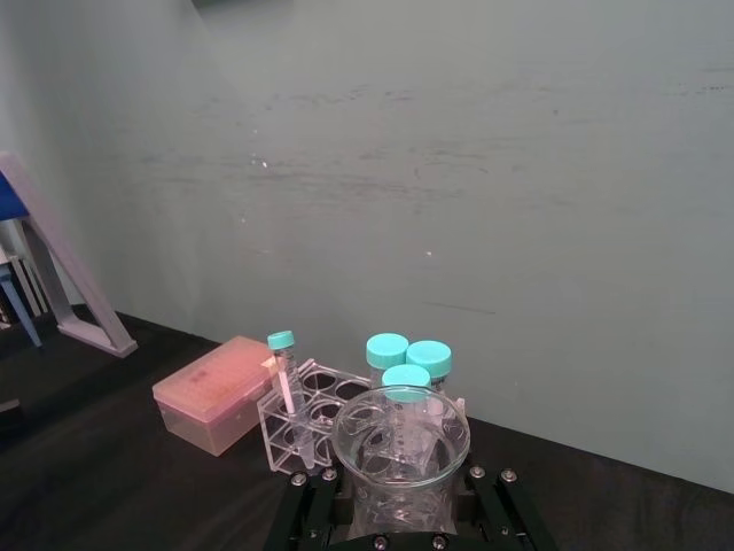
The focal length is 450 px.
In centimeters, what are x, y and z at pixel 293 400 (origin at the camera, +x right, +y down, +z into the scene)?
(-6.2, 10.5, 38.2)

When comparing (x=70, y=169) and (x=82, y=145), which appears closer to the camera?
(x=82, y=145)

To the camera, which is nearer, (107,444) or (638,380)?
(107,444)

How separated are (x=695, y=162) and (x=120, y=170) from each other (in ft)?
3.667

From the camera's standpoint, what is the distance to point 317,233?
0.830 meters

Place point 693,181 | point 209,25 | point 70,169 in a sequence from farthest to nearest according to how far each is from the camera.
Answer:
point 70,169
point 209,25
point 693,181

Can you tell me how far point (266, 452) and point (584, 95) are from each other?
20.95 inches

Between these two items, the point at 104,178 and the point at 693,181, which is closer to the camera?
the point at 693,181

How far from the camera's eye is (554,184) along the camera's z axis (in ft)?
1.936

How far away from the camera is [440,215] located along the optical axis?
69.0cm

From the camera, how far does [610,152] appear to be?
1.782ft

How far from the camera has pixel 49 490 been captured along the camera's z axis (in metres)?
0.405

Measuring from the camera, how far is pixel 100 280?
1.341 meters

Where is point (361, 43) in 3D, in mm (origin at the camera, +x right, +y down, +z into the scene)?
(-7, -337, 649)

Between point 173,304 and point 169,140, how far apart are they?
0.441m

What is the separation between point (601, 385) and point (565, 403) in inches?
2.60

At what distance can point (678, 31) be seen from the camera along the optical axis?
0.470m

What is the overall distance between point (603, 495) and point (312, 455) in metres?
0.236

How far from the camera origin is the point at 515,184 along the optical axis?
0.615 meters

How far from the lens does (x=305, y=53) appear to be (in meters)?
0.702

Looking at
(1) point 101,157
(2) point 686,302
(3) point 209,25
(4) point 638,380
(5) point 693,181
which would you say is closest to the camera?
(5) point 693,181

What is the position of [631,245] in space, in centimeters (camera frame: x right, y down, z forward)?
(33.7, -4.0, 57.1)

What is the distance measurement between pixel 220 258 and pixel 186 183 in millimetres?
177
